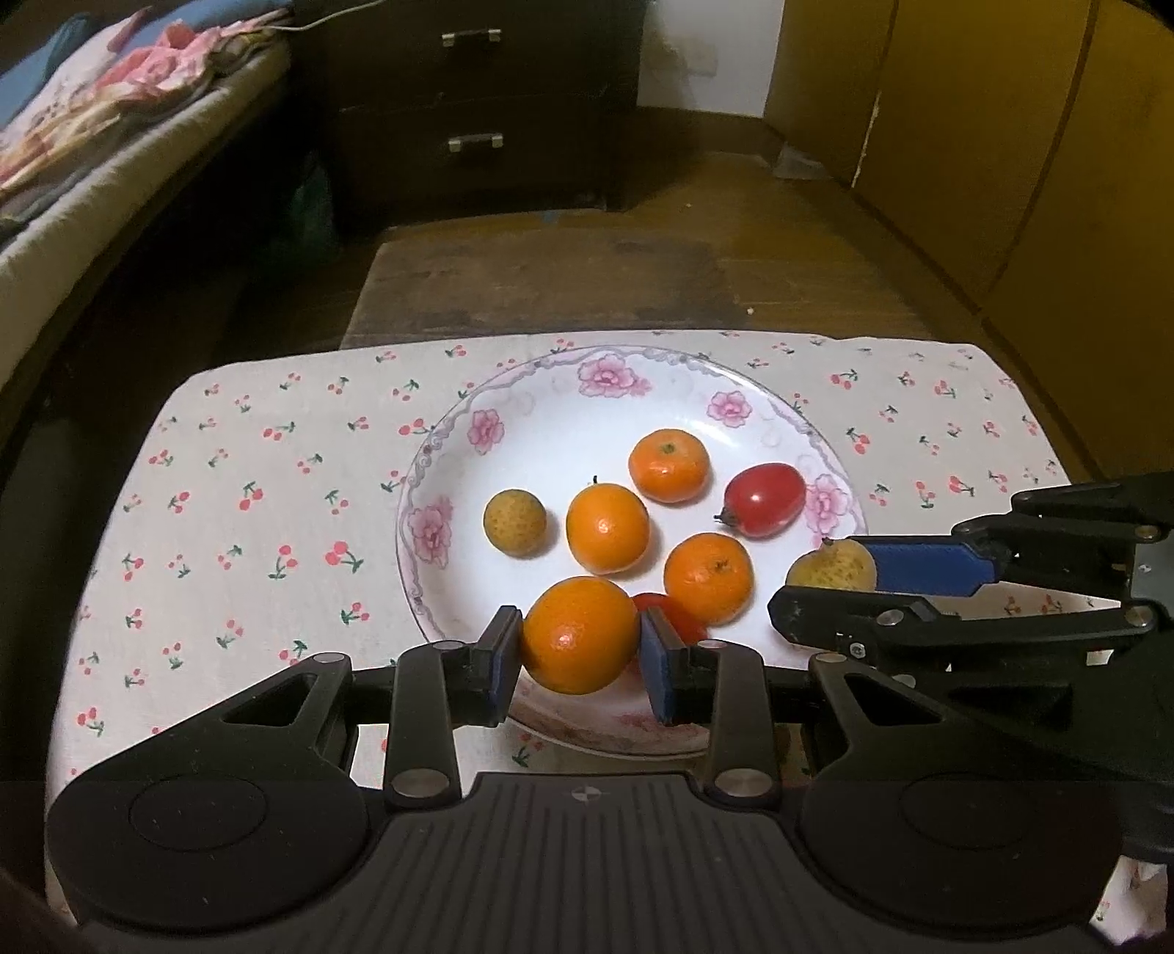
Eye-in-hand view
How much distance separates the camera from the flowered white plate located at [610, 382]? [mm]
266 millimeters.
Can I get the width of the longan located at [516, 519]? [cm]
2.5 centimeters.
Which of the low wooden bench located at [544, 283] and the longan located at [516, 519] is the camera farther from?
The low wooden bench.
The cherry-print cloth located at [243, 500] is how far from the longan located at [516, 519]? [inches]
5.9 inches.
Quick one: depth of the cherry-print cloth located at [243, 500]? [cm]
24.0 centimeters.
